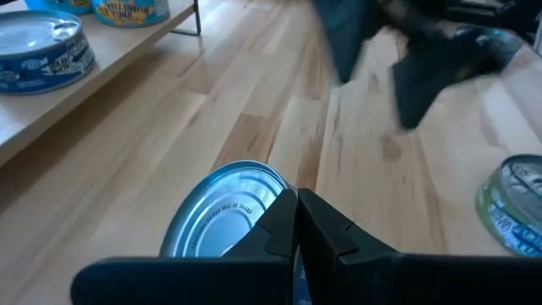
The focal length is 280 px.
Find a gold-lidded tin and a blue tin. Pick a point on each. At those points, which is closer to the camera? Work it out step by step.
Gold-lidded tin: pixel (509, 196), depth ≈ 19.0 cm
Blue tin: pixel (121, 13), depth ≈ 29.2 cm
Compare the depths: 19.0 < 29.2
Closer to the camera: gold-lidded tin
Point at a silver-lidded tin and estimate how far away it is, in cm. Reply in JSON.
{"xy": [229, 200], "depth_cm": 13.5}
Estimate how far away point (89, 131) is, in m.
0.25
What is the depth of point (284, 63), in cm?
36.2
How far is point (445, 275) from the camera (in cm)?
3.5
